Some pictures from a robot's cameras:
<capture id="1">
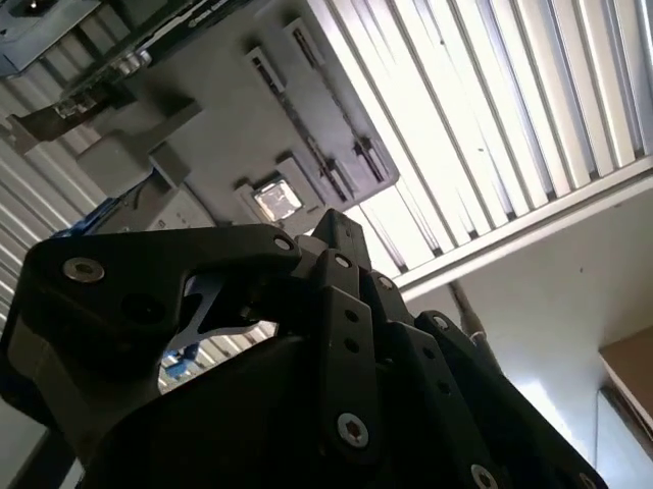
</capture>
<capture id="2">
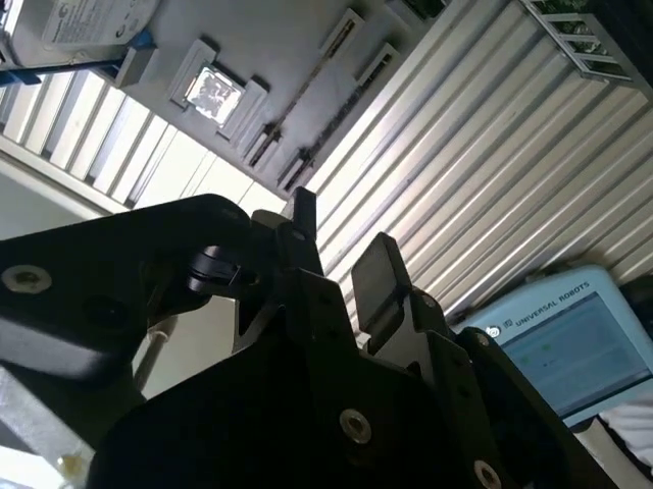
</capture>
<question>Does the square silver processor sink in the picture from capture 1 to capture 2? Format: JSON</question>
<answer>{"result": "no"}</answer>
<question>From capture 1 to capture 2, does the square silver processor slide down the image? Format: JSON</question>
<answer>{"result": "no"}</answer>
